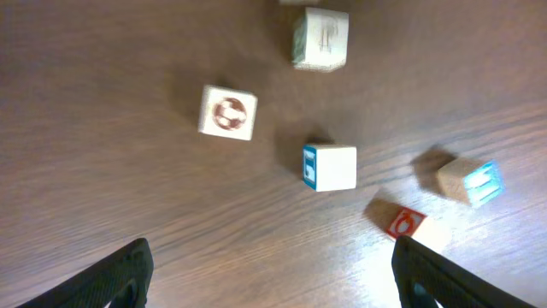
[request] Please work out how wide the blue-faced cube at 329,168 is.
A. 0.02 metres
B. 0.04 metres
[reply] B
[request] What's the camera depth reading for the blue-faced cube at 329,168?
A. 0.12 metres
B. 0.32 metres
C. 0.08 metres
D. 0.20 metres
[reply] D
